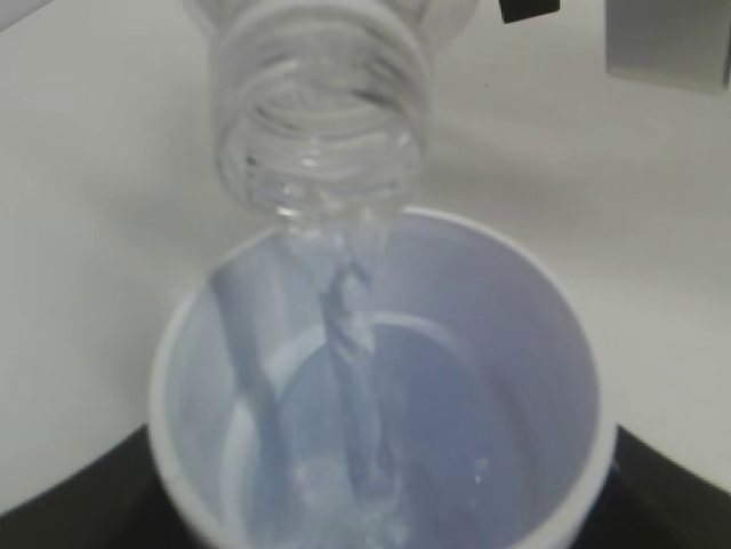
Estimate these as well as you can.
Q: distance between pixel (586,93) and pixel (649,283)? (in inches) Answer: 4.6
Determine the distance from pixel (51,251) to pixel (501,63). (in inches) Answer: 9.8
Depth order question: does pixel (51,251) come after pixel (690,375) going away from the camera? (yes/no) Answer: Yes
